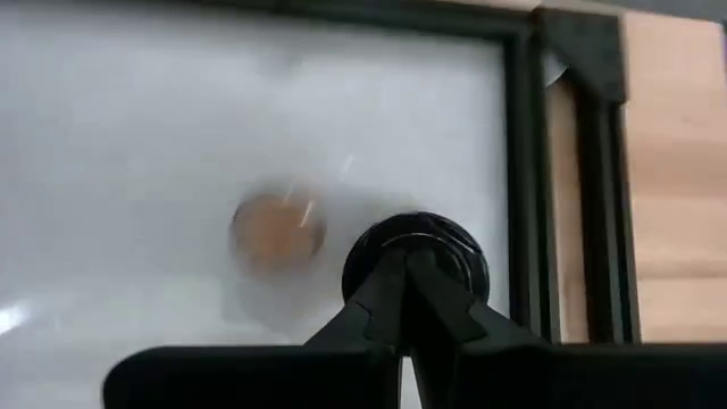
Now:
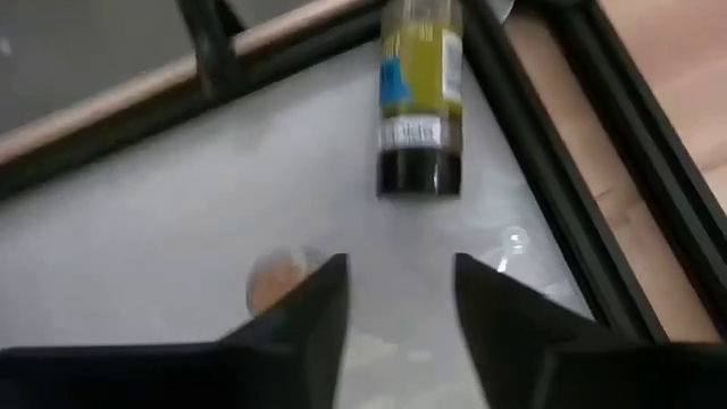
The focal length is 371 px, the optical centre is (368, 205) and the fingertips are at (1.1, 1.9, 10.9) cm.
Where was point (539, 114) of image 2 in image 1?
[544, 172]
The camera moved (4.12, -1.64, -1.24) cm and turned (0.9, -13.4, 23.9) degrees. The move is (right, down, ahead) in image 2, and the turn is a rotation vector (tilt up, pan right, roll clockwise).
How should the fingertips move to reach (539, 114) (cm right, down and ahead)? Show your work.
In image 1: (544, 172)
Lens distortion: small
With the camera's turn undone = (544, 172) rotated by (-0.9, 13.4, -23.9) degrees = (629, 75)
Disparity in x = 629 − 539 = 90 px
Pixels from centre = 629 − 368 = 261 px
Depth = (focal length × move right − pixels from centre × move ahead) ÷ disparity = (371 × 4.12 − 261 × (-1.24)) ÷ 90 = (1528.52 − (-323.64)) ÷ 90 = 1852.16 ÷ 90 = 20.6 cm
Right of the camera = (x − centre x) × depth ÷ focal length = (539 − 368) × 20.6 ÷ 371 = 9.5 cm
Down from the camera = (y − centre y) × depth ÷ focal length = (114 − 205) × 20.6 ÷ 371 = -5.1 cm
Offset = (right, down, depth) − fingertips = (9.5, -5.1, 20.6) − (1.1, 1.9, 10.9) = (8.4, -7.0, 9.7) cm
Between the fingers? no
